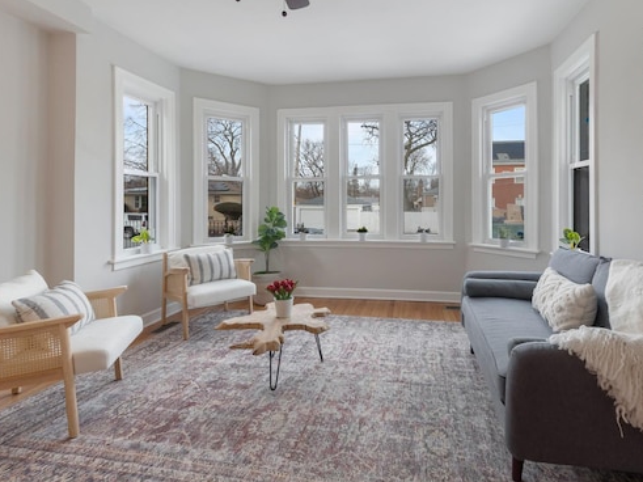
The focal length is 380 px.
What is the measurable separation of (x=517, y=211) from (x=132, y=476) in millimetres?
4010

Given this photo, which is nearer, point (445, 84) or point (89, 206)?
point (89, 206)

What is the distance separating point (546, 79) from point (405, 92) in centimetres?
165

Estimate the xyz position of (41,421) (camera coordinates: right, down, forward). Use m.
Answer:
(-1.56, 1.01, 2.36)

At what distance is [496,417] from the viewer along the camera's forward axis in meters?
2.13

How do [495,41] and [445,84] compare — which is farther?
[445,84]

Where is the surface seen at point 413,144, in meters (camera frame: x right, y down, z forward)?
(1.20, -1.25, 4.81)

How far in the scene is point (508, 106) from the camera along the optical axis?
4.10 m

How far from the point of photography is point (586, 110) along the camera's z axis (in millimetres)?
3176

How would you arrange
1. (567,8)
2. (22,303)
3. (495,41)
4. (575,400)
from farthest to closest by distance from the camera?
(495,41) > (567,8) > (22,303) > (575,400)

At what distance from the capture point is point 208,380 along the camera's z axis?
2805 millimetres

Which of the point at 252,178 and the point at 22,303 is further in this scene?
the point at 252,178

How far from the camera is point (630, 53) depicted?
7.47 ft

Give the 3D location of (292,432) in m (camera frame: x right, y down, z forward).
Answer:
(-0.14, 1.03, 2.11)

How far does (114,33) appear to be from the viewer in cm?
371

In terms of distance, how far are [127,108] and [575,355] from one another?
4.40 metres

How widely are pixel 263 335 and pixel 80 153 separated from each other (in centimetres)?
230

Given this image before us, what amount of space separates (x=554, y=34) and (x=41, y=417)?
16.1ft

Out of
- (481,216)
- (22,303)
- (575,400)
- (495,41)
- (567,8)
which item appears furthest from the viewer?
(481,216)

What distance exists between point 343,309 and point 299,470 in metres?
2.75

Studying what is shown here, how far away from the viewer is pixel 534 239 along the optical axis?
3.77 metres

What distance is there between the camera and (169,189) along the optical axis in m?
4.51

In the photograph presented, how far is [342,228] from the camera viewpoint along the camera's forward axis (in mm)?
5102
